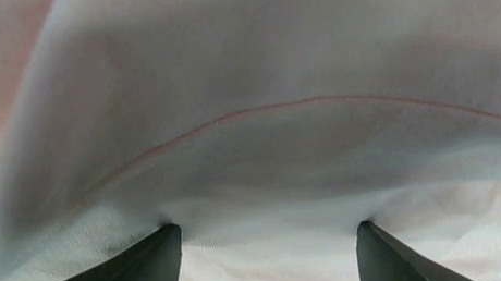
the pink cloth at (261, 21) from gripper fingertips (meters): 0.083
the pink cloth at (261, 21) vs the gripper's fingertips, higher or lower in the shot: higher
